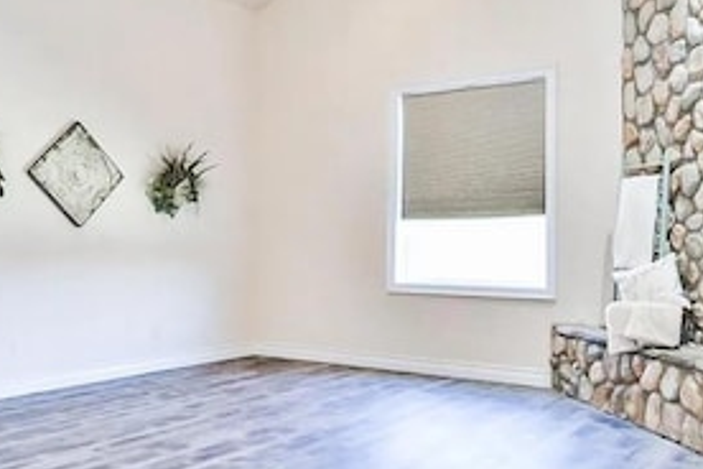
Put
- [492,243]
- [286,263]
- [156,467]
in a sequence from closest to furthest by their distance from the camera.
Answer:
[156,467], [492,243], [286,263]

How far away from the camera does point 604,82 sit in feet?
18.1

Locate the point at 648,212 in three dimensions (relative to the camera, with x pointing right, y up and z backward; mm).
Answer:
(2057, 147, -5048)

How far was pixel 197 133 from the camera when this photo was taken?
283 inches

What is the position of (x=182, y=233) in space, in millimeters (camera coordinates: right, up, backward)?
(-1519, 6, -7050)

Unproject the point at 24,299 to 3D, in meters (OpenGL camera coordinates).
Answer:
(-2.42, -0.49, -5.86)

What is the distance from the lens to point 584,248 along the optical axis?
561 centimetres

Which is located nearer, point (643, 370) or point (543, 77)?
point (643, 370)

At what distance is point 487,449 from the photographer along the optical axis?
164 inches

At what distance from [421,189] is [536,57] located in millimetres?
1498

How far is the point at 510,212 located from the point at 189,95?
10.4 feet

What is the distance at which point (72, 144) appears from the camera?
6.19 m

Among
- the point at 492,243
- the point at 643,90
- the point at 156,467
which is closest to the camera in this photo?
the point at 156,467

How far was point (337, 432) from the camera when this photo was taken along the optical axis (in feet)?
15.1

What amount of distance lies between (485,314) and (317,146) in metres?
2.36

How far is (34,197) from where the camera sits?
5.95 meters

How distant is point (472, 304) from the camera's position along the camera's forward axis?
622cm

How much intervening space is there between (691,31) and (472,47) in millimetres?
1899

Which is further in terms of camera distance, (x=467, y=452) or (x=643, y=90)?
(x=643, y=90)

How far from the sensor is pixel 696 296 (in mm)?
4740

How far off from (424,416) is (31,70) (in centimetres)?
391

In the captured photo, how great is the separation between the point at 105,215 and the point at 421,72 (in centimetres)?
292
